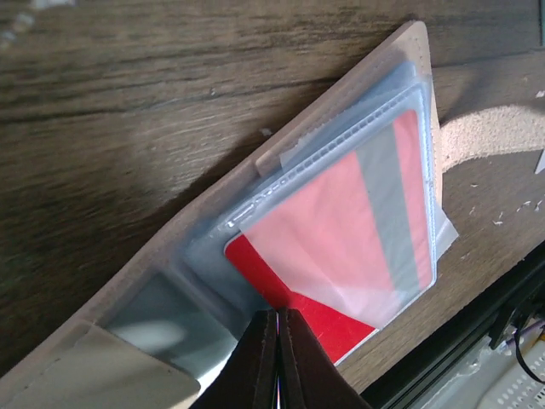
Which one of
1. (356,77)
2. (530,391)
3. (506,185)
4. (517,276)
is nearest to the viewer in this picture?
(356,77)

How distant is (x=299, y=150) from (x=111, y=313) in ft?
0.165

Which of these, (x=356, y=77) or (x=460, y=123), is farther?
(x=460, y=123)

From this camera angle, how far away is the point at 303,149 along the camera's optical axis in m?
0.075

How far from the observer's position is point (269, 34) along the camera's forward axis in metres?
0.063

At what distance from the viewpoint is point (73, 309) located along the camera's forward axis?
64mm

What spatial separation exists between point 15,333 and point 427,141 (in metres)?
0.108

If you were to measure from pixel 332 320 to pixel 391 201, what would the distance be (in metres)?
0.042

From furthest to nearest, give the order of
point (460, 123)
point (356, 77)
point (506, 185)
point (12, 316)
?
point (506, 185) → point (460, 123) → point (356, 77) → point (12, 316)

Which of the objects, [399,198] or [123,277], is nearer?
[123,277]

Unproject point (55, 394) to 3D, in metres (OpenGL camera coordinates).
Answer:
(-0.043, -0.036, -0.064)

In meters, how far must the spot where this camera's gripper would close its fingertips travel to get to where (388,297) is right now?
0.050

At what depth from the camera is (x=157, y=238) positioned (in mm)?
66

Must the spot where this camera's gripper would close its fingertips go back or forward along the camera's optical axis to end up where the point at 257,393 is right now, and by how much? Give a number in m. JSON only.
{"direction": "back", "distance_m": 0.041}

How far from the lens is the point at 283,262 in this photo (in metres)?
0.080

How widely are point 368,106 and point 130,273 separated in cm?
6.5

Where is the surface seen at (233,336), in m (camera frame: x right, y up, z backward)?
(-0.011, -0.033, -0.084)

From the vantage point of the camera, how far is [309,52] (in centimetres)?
7.0

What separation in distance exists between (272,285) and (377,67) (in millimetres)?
59

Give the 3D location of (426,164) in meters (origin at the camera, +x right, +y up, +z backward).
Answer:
(0.045, 0.013, -0.101)

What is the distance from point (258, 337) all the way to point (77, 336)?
0.035m

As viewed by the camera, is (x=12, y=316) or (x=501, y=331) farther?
(x=501, y=331)

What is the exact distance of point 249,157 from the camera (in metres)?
0.072

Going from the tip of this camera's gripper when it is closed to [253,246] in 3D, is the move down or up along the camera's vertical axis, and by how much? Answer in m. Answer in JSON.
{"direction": "up", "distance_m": 0.026}

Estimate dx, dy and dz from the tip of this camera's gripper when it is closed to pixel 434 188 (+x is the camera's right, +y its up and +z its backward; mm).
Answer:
(59, 42, -30)

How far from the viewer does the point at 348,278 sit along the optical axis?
0.099 meters

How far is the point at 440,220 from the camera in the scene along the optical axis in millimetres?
142
